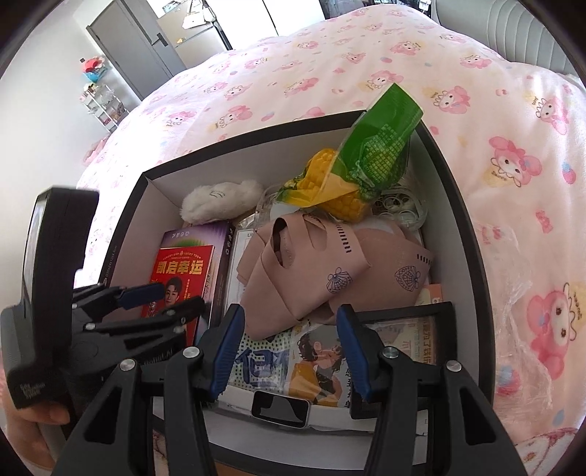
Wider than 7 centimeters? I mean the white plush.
No.

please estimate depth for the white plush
Roughly 21.6 centimeters.

